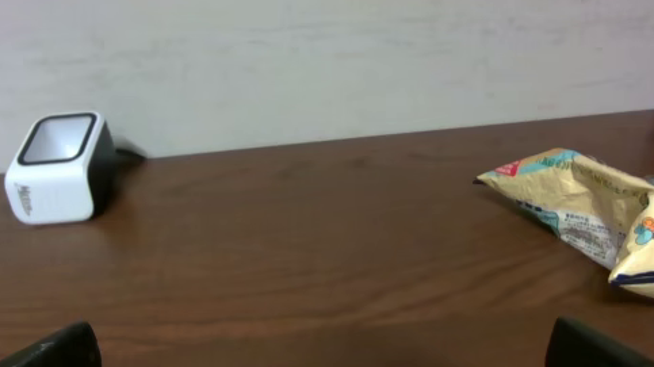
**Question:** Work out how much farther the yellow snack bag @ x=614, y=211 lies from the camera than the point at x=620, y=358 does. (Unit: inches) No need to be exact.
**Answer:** Something like 9 inches.

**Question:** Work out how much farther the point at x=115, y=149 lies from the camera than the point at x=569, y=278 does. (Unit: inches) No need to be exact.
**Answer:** Something like 9 inches.

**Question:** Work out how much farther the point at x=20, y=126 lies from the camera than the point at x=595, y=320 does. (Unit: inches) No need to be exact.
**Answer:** Something like 10 inches.

